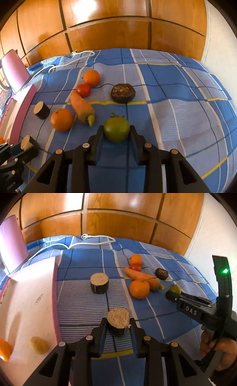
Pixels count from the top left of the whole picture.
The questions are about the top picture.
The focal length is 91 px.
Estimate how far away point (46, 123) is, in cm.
14.2
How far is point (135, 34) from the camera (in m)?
0.32
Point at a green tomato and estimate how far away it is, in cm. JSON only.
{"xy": [117, 129], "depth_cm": 10.5}
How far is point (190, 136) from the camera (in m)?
0.10
